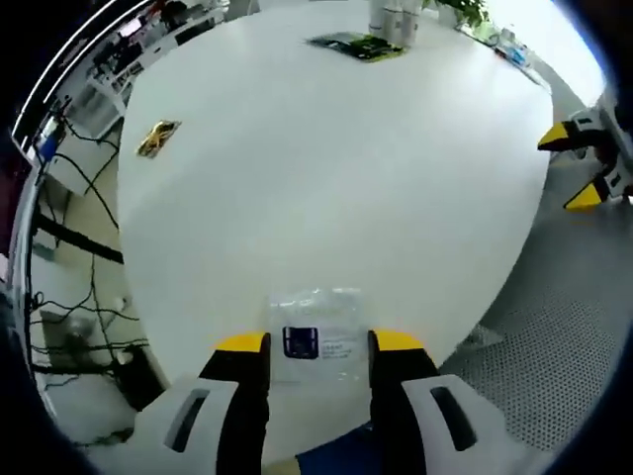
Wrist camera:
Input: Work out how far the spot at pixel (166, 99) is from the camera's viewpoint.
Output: 237 millimetres.
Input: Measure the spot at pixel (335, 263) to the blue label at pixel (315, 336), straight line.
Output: 50 millimetres.
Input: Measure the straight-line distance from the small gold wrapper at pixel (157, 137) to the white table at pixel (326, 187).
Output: 249 millimetres.
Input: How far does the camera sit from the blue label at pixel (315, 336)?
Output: 121 millimetres.
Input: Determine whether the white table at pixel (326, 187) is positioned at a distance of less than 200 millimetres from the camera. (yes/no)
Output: Yes.
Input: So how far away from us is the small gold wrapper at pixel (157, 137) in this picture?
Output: 195 millimetres.
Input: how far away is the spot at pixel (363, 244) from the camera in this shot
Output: 140 millimetres.
